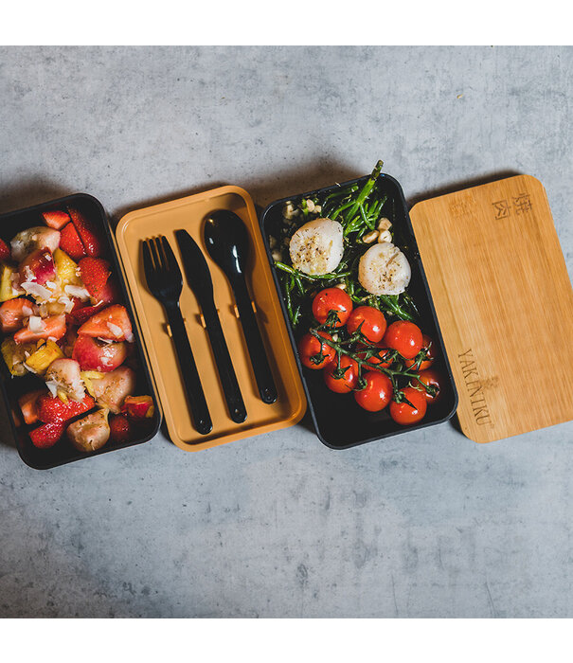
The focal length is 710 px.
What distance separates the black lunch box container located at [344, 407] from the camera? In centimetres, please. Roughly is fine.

51 cm

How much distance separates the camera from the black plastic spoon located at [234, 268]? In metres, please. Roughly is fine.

0.51 m

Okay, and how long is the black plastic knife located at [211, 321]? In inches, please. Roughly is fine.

6 in

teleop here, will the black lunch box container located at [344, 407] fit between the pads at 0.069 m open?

no

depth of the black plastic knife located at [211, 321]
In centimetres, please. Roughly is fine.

51 cm

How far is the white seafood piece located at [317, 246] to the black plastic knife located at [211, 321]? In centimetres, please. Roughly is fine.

9 cm

